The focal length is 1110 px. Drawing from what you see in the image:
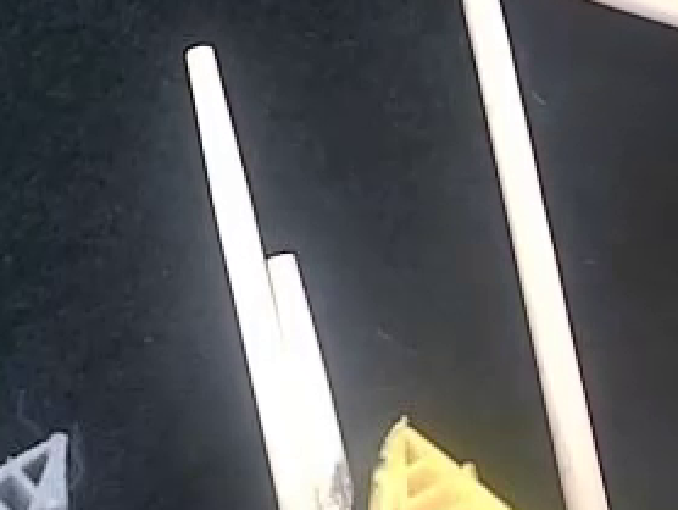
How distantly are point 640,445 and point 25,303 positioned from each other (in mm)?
96

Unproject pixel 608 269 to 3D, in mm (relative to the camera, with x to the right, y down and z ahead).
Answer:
(42, 2, 182)

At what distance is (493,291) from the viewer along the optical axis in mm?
178

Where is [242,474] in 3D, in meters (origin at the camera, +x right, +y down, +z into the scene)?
(-0.014, 0.032, 0.162)

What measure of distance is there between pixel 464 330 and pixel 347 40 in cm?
5.2

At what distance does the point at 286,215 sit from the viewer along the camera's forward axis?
175 mm

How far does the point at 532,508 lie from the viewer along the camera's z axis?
0.554 ft

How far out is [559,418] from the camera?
0.568ft

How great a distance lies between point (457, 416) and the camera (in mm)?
171

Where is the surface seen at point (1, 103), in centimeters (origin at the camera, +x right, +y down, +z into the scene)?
(-5.3, -2.4, 17.3)

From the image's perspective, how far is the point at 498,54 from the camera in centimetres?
19.0

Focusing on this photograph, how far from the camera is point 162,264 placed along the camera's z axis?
0.556 ft

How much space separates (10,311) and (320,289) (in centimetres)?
4.8

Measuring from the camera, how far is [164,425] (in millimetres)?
162

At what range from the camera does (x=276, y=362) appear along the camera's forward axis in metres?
0.17

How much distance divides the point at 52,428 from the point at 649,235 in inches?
3.89

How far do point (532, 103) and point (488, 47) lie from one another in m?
0.01

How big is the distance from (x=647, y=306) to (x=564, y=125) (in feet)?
0.10
